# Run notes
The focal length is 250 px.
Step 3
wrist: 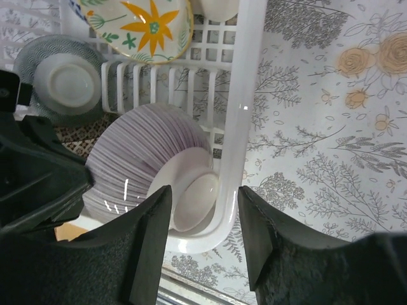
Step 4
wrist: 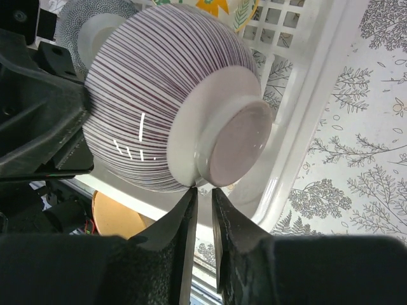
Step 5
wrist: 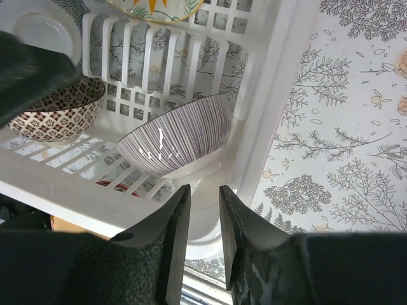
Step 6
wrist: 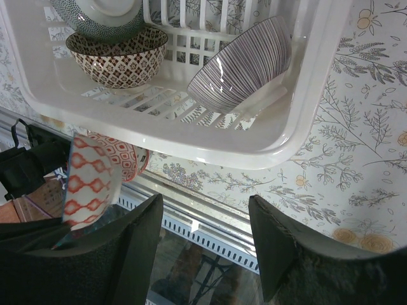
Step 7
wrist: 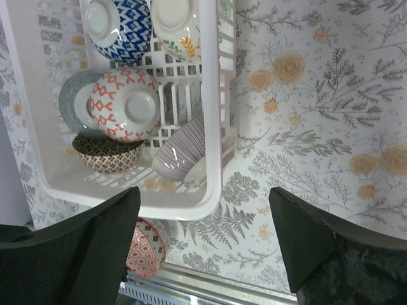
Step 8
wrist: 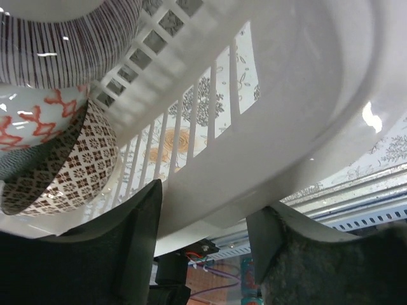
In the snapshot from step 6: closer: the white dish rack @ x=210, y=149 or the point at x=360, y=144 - The white dish rack @ x=210, y=149
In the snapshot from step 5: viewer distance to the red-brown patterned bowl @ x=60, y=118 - 26cm
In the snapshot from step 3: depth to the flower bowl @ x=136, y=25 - 30cm
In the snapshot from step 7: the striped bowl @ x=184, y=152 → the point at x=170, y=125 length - 12cm
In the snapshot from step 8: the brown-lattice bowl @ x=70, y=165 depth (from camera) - 17cm
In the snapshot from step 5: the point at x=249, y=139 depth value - 17cm
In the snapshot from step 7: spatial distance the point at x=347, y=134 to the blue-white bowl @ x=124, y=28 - 35cm
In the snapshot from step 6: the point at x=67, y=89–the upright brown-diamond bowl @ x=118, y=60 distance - 10cm
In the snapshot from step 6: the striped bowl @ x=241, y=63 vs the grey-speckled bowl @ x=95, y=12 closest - The striped bowl
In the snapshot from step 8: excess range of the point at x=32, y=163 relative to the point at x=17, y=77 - 8cm
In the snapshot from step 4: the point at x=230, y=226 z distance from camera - 9cm
